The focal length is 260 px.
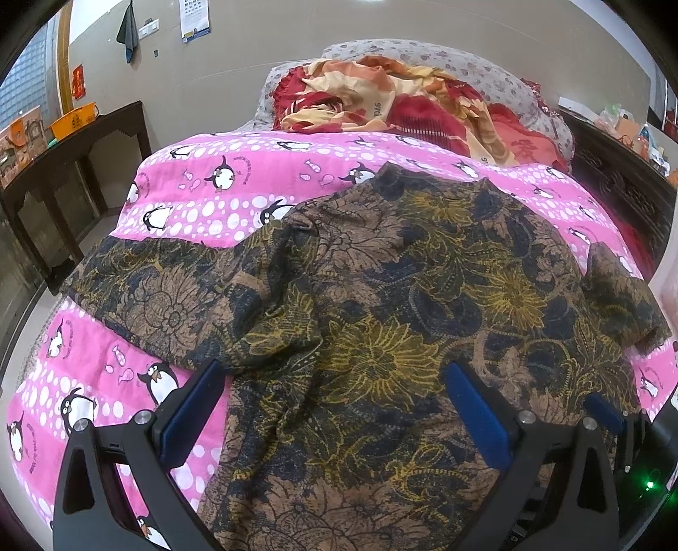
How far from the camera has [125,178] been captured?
4.278ft

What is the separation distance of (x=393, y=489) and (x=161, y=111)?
1804 mm

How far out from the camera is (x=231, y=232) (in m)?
0.285

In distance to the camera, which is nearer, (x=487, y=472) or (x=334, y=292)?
(x=487, y=472)

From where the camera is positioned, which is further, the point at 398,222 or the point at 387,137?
the point at 387,137

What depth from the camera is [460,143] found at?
2.039 feet

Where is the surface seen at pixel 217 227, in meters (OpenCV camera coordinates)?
(-0.144, -0.068, 0.288)

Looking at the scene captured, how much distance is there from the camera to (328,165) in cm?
30.7

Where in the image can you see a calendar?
(195, 21)

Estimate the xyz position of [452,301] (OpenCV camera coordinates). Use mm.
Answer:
(110, 17, 226)

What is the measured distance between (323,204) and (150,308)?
0.716 feet

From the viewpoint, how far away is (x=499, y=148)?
64.4 centimetres

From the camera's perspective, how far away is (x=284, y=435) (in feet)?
0.473

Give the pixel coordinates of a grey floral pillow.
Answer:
(487, 71)

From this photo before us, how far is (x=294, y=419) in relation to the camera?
15.3cm

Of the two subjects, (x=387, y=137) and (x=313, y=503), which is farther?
(x=387, y=137)

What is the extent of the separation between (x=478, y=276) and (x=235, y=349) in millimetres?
232

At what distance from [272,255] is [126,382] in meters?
0.181

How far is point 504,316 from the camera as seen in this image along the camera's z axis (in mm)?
202

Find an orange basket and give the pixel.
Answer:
[73, 121]
